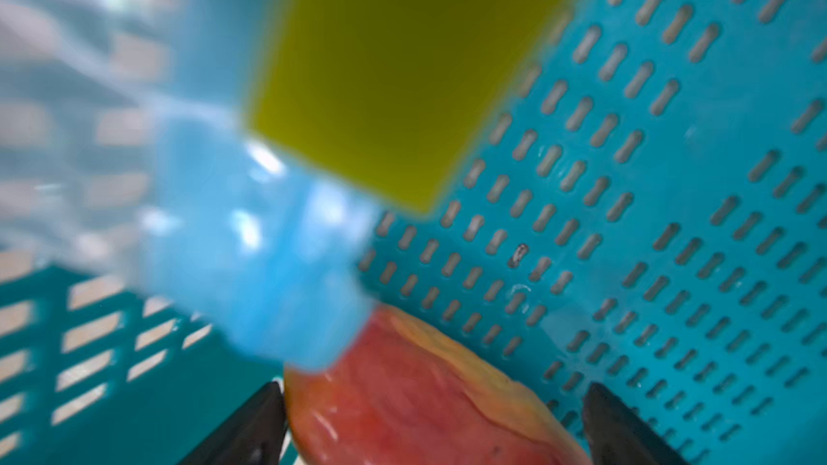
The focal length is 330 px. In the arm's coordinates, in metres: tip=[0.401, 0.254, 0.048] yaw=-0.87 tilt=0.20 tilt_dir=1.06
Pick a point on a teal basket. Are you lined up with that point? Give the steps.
Teal basket: at (667, 244)
Spot straight below the gripper: (440, 406)
Gap right in the image ≈ 0.072 m
Gap up in the image ≈ 0.040 m
Image right, in the arm's axes = (cos(yaw), sin(yaw)) = (cos(-0.87), sin(-0.87)) = (0.645, -0.764)
Image up, in the arm's axes = (-sin(yaw), cos(yaw)) = (0.764, 0.645)
Move = gap right × image right + gap up × image up = 0.072 × (0.645, -0.764) + 0.040 × (0.764, 0.645) = (0.077, -0.029) m
Target = tip + move = (0.401, 0.254) + (0.077, -0.029) = (0.478, 0.225) m
Distance to move = √(0.077² + (-0.029)²) = 0.082 m
Lined up (within 0.02 m)? 0.082 ≥ 0.02, so no
